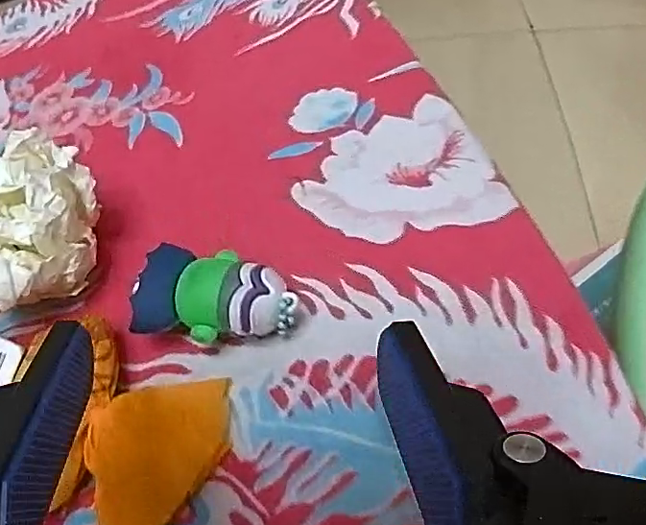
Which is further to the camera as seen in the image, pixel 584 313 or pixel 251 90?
pixel 251 90

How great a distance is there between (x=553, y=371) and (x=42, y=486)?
12.4 centimetres

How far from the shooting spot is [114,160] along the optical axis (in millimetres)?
222

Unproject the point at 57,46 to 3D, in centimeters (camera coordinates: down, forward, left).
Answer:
(-11.4, 27.9, 14.1)

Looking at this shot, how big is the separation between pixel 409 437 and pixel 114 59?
0.770 ft

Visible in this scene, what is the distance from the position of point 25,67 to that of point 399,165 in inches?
8.35

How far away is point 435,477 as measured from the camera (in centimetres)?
8.7

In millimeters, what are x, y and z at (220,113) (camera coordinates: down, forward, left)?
(-58, 224, 40)

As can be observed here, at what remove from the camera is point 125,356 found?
0.573 feet

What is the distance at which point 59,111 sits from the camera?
24.6cm

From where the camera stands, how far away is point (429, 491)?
8.9 cm

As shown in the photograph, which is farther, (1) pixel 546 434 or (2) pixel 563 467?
(1) pixel 546 434

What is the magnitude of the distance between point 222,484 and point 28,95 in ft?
0.708

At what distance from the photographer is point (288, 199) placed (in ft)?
0.641

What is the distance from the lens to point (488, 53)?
1009 mm

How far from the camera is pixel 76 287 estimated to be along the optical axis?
0.587 feet

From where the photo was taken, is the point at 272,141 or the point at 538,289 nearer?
the point at 538,289

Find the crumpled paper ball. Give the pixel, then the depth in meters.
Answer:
(9,219), 0.160 meters

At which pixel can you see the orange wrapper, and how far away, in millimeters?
(157,449), 145 millimeters
